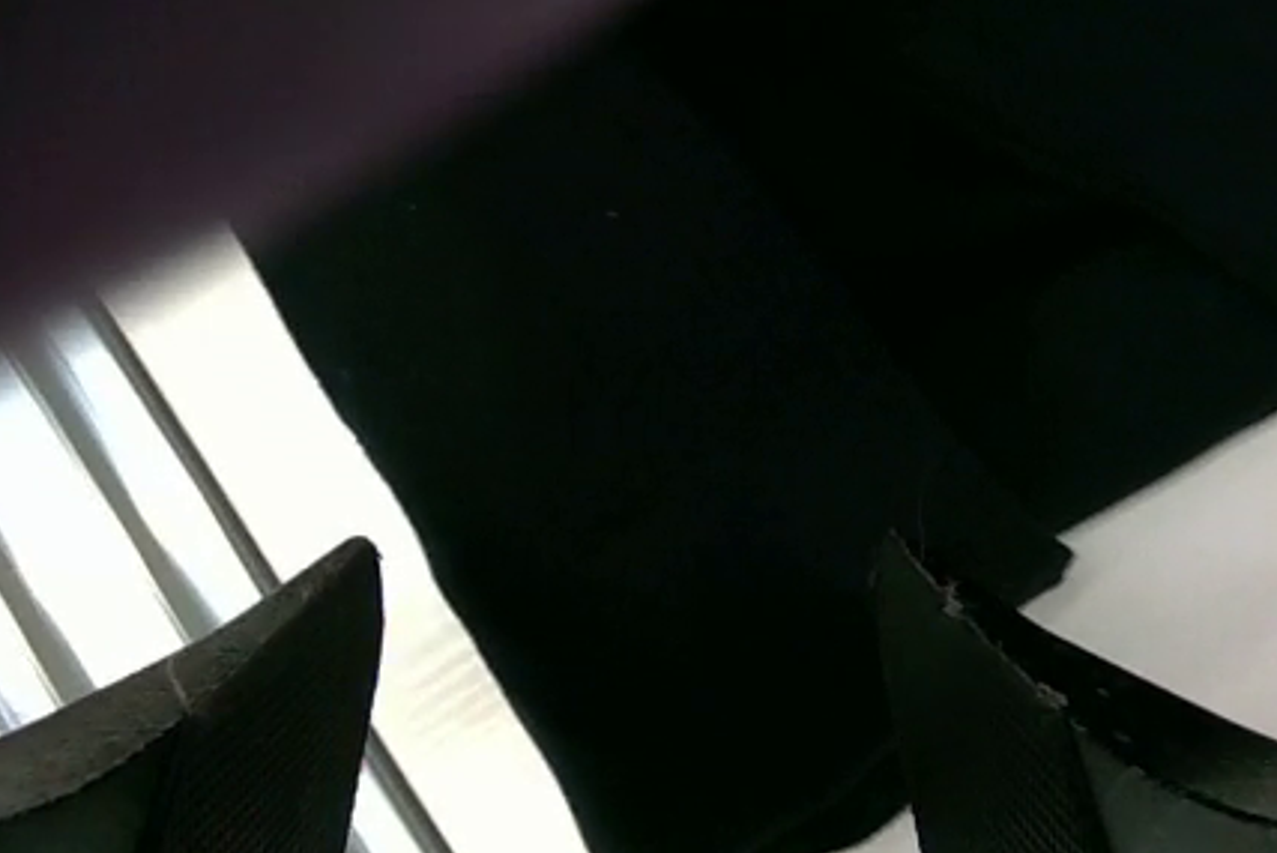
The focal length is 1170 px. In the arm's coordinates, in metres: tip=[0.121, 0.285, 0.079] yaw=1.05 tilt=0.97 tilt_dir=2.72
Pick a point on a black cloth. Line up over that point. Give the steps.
Black cloth: at (1164, 70)
Spot straight below the gripper: (677, 551)
Error right in the picture ≈ 0.090 m
Error up in the picture ≈ 0.086 m
Picture right, in the arm's axes = (cos(yaw), sin(yaw)) = (cos(1.05), sin(1.05)) = (0.498, 0.867)
Picture up, in the arm's axes = (-sin(yaw), cos(yaw)) = (-0.867, 0.498)
Move = error right · picture right + error up · picture up = 0.090 · (0.498, 0.867) + 0.086 · (-0.867, 0.498) = (-0.030, 0.121) m
Goal = tip + move = (0.121, 0.285) + (-0.030, 0.121) = (0.091, 0.406) m
Length of the move = √((-0.030)² + 0.121²) = 0.125 m
Already lined up (within 0.02 m)? 0.125 ≥ 0.02, so no
